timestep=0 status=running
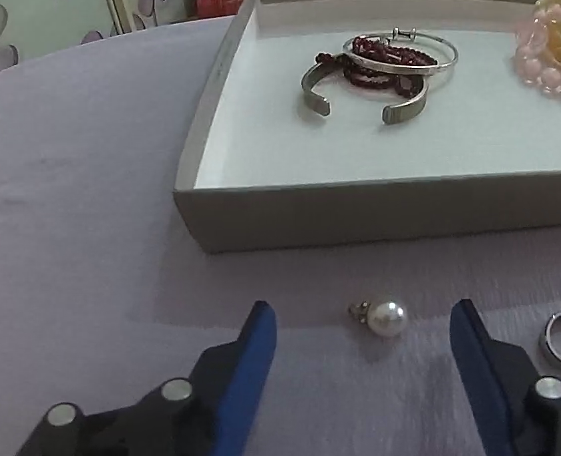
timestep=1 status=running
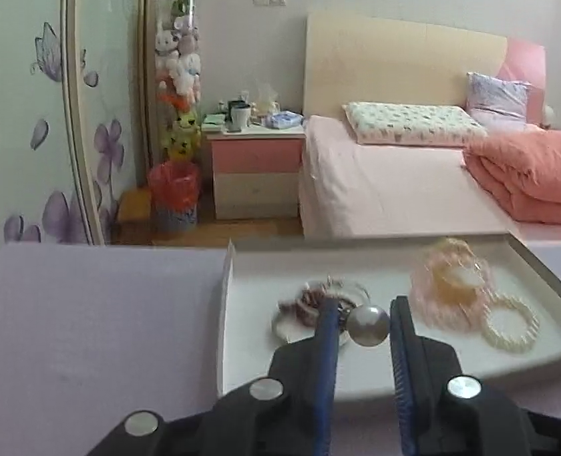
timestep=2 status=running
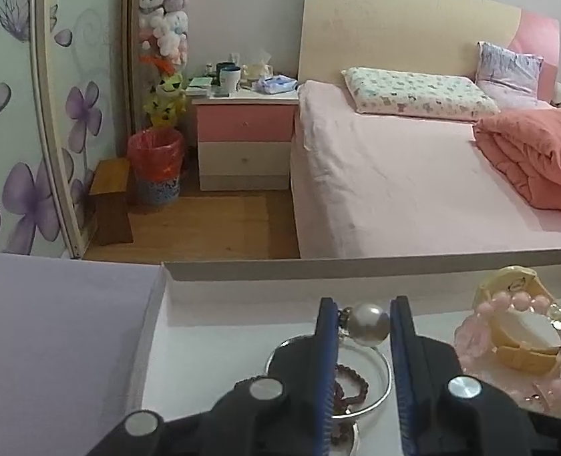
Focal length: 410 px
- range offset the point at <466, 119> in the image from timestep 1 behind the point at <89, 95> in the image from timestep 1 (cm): 44.6
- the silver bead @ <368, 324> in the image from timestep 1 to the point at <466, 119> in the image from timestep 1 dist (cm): 208.0
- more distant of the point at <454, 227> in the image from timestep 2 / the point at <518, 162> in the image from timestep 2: point at <518, 162> in the image from timestep 2
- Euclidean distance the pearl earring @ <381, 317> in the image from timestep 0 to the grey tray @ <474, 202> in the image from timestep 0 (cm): 5.1
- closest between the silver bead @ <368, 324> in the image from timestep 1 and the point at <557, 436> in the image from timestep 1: point at <557, 436> in the image from timestep 1
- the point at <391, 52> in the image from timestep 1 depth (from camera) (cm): 202.4
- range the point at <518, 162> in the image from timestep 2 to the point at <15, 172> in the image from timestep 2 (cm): 158.1
